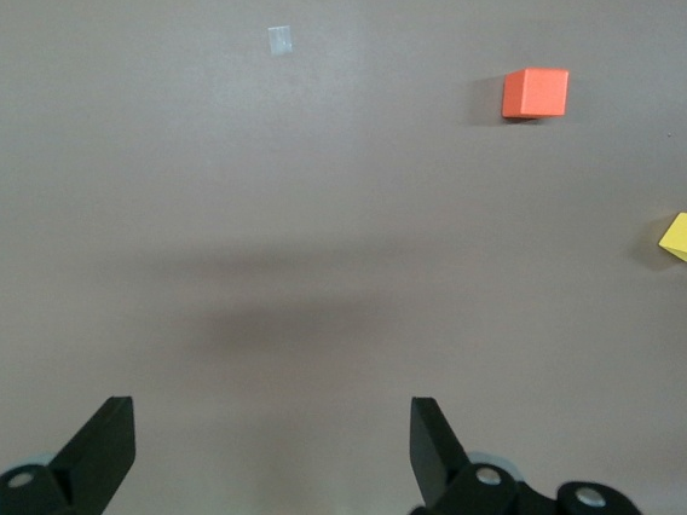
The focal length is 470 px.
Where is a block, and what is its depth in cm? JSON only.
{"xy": [535, 91], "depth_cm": 50.3}
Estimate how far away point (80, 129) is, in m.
0.537
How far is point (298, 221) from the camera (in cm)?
56.7
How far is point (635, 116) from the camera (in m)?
0.563
